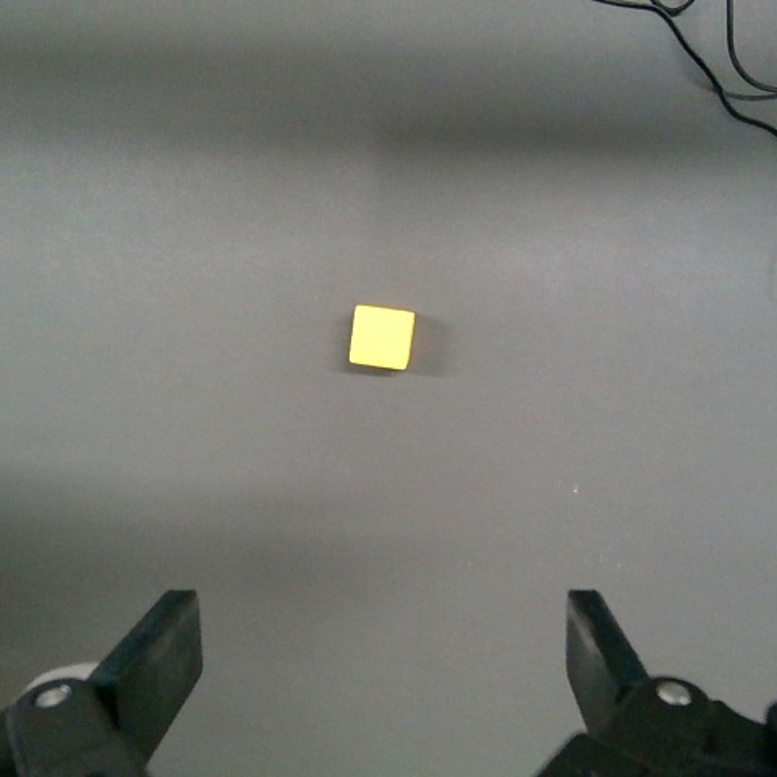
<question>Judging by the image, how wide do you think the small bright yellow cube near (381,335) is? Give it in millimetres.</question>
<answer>53 mm</answer>
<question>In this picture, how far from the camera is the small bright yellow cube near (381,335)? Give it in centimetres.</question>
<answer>54 cm</answer>
